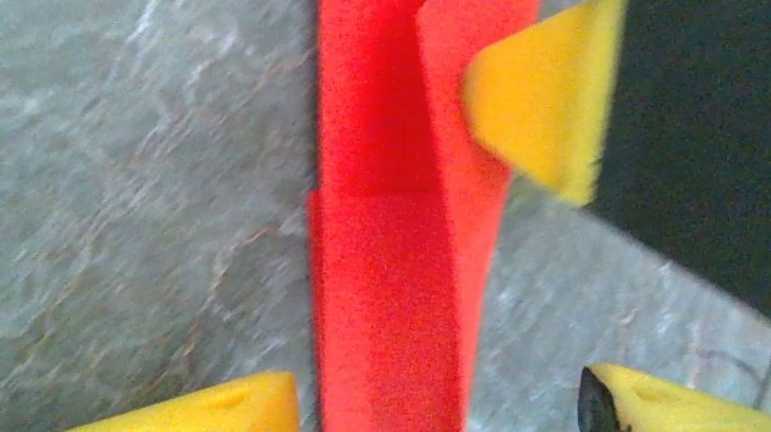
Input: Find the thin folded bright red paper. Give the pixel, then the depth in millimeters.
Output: (386, 314), 126 mm
